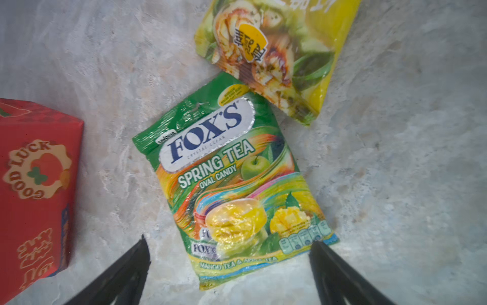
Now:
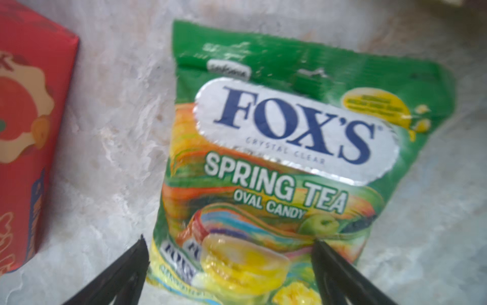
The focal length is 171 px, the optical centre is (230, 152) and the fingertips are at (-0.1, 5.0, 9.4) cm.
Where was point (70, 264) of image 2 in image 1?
[89, 269]
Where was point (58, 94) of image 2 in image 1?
[74, 156]
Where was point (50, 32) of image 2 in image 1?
[67, 122]
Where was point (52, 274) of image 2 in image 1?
[78, 280]
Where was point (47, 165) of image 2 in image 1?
[70, 200]
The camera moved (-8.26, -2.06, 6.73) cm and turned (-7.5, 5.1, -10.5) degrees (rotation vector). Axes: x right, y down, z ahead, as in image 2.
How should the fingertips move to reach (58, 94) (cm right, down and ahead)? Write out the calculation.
Same point in image 1: (74, 156)
Lens distortion: small
Corrected for the turn = (74, 156) rotated by (7.5, -5.1, 10.5) degrees = (45, 100)
Shift in x = 45 - 58 = -13 px
Pixels from centre = 45 - 230 = -185 px
Depth = (focal length · move right - pixels from centre · move ahead) / shift = (171 · (-8.26) - (-185) · 6.73) / (-13) = (-1412.46 - (-1245.05)) / (-13) = -167.41 / (-13) = 12.9 cm
Right of the camera ≈ -13.0 cm
Down from the camera ≈ -4.2 cm
From the fingertips = (right, down, depth) - fingertips = (-13.0, -4.2, 12.9) - (-0.1, 5.0, 9.4) = (-12.9, -9.2, 3.5) cm
Between the fingers? no
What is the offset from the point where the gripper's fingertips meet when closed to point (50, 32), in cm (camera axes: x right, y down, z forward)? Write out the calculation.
Same point in image 1: (67, 122)
Lens distortion: small, but non-square pixels can throw off triangulation
Depth ≈ 11.5 cm
Right of the camera ≈ -12.1 cm
Down from the camera ≈ -7.7 cm
From the fingertips = (right, down, depth) - fingertips = (-12.1, -7.7, 11.5) - (-0.1, 5.0, 9.4) = (-12.0, -12.7, 2.1) cm
Between the fingers? no
